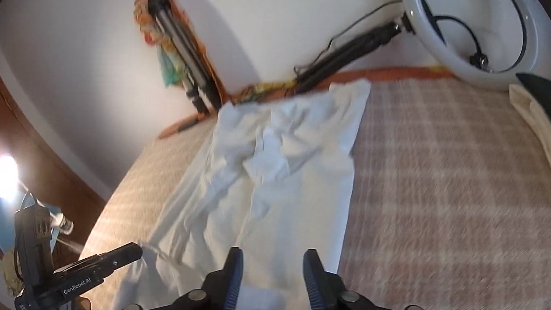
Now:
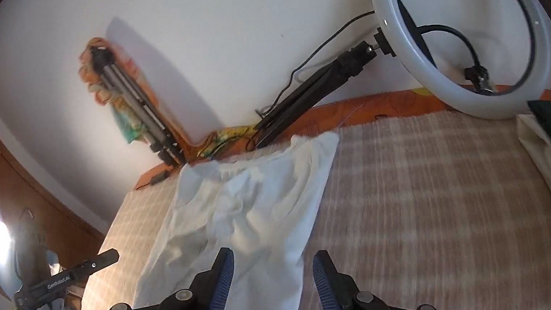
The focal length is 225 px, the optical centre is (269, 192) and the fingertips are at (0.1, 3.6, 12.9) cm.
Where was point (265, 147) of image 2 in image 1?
[304, 93]
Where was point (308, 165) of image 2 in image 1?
[347, 99]
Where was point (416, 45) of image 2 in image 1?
[432, 28]
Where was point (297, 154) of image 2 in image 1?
[337, 94]
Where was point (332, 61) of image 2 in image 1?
[365, 33]
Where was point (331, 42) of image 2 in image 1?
[365, 19]
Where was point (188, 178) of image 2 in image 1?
[230, 112]
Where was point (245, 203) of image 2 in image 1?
[293, 123]
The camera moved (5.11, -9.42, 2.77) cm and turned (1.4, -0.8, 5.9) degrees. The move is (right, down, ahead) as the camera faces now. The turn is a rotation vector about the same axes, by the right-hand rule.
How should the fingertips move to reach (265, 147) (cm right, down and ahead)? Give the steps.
In image 1: (304, 93)
Lens distortion: too large to triangulate
Depth by eye ≈ 31.9 cm
Right of the camera = (x - centre x) · depth / focal length = (265 - 269) · 31.9 / 225 = -0.6 cm
Down from the camera = (y - centre y) · depth / focal length = (147 - 192) · 31.9 / 225 = -6.4 cm
From the fingertips = (right, down, depth) - fingertips = (-0.6, -6.4, 31.9) - (0.1, 3.6, 12.9) = (-0.7, -10.0, 19.0) cm
Would closing now pinch that exact spot? no
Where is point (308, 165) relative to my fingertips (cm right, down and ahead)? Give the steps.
In image 1: (347, 99)
Lens distortion: too large to triangulate
Depth by eye ≈ 23.4 cm
Right of the camera = (x - centre x) · depth / focal length = (308 - 269) · 23.4 / 225 = 4.1 cm
Down from the camera = (y - centre y) · depth / focal length = (165 - 192) · 23.4 / 225 = -2.8 cm
From the fingertips = (right, down, depth) - fingertips = (4.1, -2.8, 23.4) - (0.1, 3.6, 12.9) = (4.0, -6.4, 10.5) cm
Would closing now pinch that exact spot? no
